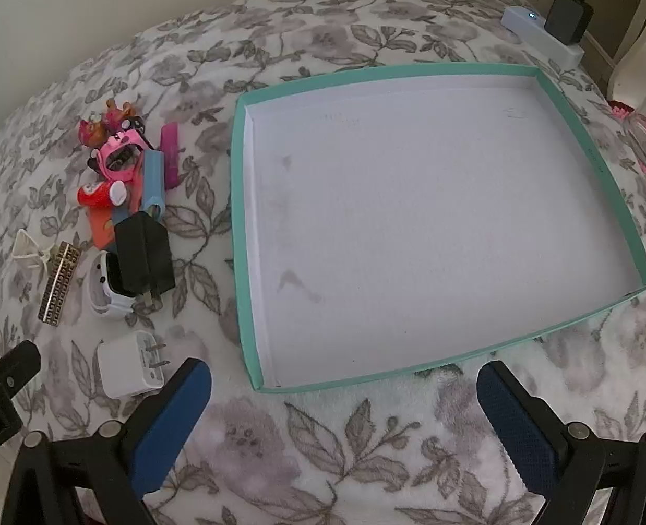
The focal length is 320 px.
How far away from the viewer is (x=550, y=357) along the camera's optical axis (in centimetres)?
16.7

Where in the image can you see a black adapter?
(563, 22)

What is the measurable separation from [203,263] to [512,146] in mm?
262

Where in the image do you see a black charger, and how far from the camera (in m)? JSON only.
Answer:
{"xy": [145, 254], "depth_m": 0.192}

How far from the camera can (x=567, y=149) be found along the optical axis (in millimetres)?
214

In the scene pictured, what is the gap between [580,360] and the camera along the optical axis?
16.1 centimetres

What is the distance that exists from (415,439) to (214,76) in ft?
1.211

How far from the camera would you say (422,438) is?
0.164 m

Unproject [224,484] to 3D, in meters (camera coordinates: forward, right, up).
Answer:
(0.166, -0.067, -0.144)

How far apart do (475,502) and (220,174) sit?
1.002ft

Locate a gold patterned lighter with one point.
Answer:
(59,286)

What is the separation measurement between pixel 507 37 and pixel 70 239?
55.5 centimetres

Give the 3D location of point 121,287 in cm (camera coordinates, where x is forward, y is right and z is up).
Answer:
(20.9, -15.2, -1.8)

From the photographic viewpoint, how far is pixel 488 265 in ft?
0.632

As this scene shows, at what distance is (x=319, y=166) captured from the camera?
23.5 cm

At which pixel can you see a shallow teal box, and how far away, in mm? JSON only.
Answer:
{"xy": [244, 234], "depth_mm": 200}

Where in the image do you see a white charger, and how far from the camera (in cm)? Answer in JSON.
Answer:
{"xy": [132, 364], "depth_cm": 17.9}

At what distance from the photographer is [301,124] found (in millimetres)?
252

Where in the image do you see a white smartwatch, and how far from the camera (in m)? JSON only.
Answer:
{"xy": [109, 291], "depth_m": 0.196}

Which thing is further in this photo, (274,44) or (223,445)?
(274,44)

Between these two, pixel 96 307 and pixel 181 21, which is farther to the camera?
pixel 181 21

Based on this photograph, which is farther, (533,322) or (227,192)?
(227,192)

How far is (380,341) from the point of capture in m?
0.188
